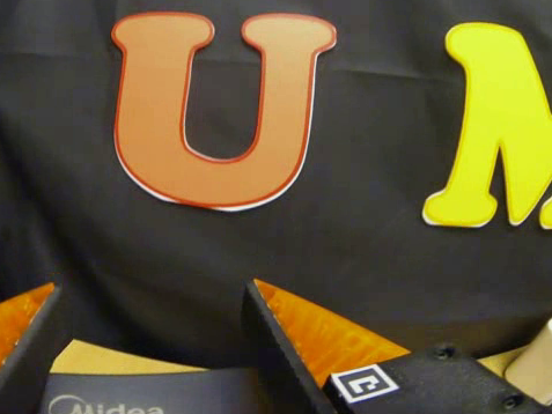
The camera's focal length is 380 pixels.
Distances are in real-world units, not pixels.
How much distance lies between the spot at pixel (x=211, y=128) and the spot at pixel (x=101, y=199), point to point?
I'd say 20.1 centimeters.

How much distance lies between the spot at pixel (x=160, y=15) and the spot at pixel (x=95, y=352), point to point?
I'd say 67.1 centimeters.

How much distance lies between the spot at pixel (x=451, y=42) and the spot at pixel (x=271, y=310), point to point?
I'd say 42.3 centimeters.

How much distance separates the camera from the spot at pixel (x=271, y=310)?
The depth is 13.9 centimeters.

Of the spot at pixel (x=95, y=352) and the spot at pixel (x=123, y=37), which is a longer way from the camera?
That's the spot at pixel (x=95, y=352).

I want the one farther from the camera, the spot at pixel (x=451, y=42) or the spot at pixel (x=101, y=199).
The spot at pixel (x=101, y=199) lies farther out.

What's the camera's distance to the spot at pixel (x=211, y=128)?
The depth is 46.3 centimeters.

